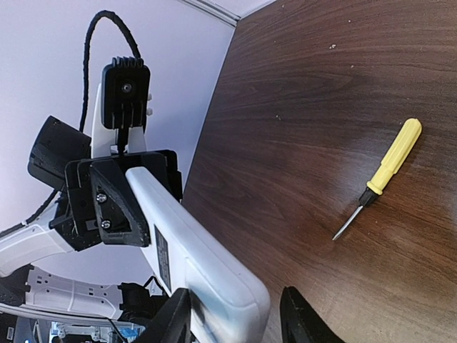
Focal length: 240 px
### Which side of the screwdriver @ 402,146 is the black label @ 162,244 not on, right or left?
right

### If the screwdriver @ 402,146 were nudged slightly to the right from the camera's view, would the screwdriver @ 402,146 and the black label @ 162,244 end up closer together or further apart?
further apart

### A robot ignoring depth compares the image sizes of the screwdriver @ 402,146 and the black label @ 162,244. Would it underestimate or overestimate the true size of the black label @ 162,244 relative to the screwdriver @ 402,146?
overestimate

